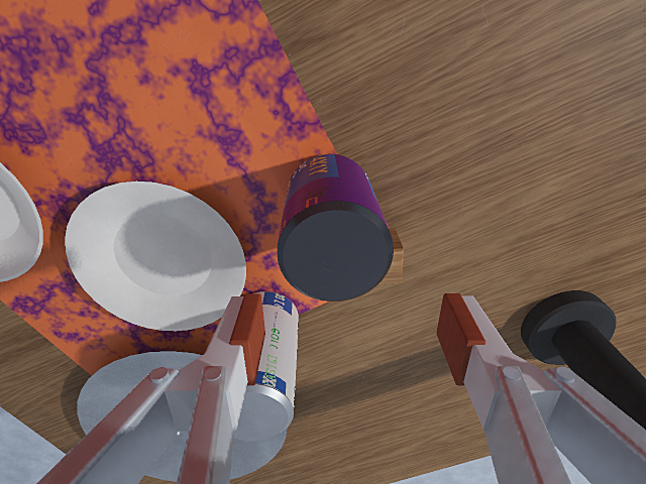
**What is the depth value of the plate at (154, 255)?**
The estimated depth of the plate at (154, 255) from the camera is 0.349 metres.

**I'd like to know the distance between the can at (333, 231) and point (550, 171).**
The distance of the can at (333, 231) from point (550, 171) is about 0.225 metres.

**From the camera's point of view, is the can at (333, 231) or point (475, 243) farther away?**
Looking at point (475, 243) and the can at (333, 231), the one further back is point (475, 243).

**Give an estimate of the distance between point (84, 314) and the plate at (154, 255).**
The actual distance between point (84, 314) and the plate at (154, 255) is close to 0.115 metres.

